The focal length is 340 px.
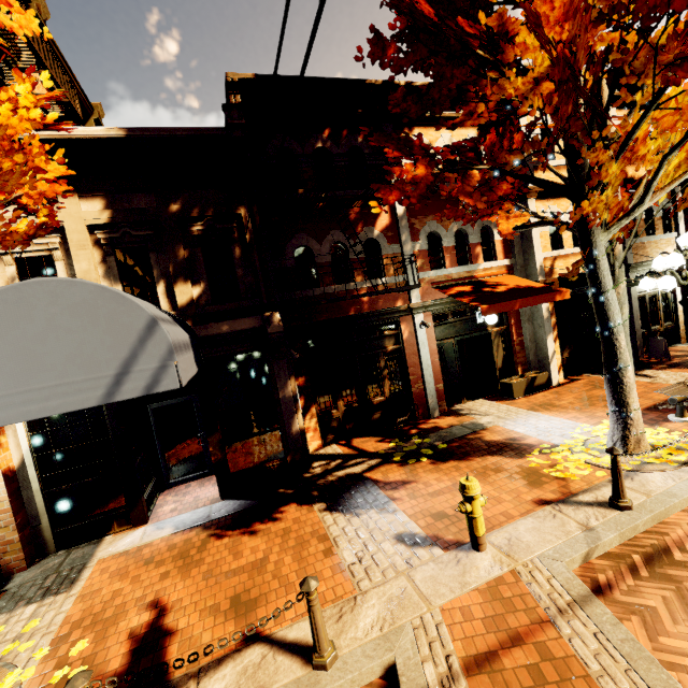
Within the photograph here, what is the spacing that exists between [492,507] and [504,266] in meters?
8.15

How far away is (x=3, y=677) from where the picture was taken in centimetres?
395

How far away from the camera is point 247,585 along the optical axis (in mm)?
4750

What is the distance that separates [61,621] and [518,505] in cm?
673

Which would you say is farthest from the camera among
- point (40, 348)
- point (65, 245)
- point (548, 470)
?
point (65, 245)

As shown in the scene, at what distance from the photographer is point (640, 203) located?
209 inches

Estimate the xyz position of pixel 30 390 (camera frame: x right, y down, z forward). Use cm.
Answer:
(-288, 43, 316)

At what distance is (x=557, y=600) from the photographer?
367 cm

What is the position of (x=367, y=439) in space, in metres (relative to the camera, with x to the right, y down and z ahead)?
(0.63, 2.60, 9.41)

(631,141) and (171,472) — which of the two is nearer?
(631,141)

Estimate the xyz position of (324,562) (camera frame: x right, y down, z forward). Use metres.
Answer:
(-0.28, 3.13, 4.92)

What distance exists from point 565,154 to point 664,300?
12.0 metres

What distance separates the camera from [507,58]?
4.77m

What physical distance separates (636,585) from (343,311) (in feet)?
24.2

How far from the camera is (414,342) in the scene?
33.2 feet

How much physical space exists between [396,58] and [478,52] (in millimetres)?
1423

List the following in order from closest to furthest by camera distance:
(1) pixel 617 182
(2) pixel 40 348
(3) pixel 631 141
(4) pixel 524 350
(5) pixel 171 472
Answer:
(2) pixel 40 348, (3) pixel 631 141, (1) pixel 617 182, (5) pixel 171 472, (4) pixel 524 350

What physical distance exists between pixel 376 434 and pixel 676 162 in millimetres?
8034

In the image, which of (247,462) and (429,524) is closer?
(429,524)

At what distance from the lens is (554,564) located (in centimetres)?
412

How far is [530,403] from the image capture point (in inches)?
387

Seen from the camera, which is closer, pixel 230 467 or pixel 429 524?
pixel 429 524

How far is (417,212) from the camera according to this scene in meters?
10.1
